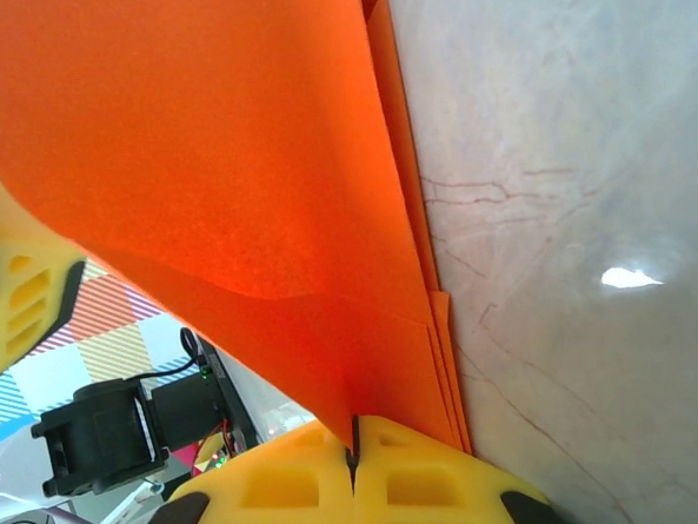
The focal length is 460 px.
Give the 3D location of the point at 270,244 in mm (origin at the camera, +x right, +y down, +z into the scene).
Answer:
(-13, -3, 77)

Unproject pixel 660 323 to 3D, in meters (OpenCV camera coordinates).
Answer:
(0.027, 0.005, 0.040)

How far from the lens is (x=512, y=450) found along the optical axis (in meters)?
0.065

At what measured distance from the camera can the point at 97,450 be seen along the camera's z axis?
37.0 cm

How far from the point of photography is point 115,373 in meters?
0.702

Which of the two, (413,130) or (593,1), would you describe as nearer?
(593,1)

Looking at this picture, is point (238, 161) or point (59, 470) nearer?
point (238, 161)

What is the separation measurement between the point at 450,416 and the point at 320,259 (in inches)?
1.31

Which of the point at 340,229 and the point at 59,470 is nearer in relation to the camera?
the point at 340,229

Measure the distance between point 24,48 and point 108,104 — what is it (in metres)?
0.012

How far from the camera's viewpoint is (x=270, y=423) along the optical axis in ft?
0.907

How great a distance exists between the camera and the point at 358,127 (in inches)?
2.66

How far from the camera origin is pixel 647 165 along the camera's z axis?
3.7cm

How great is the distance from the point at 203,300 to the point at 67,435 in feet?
1.261

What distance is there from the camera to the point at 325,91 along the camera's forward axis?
0.070 m

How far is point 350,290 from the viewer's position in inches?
3.10

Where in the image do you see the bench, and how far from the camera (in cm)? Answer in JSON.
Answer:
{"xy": [586, 159], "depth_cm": 4.2}

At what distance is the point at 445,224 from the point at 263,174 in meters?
0.031
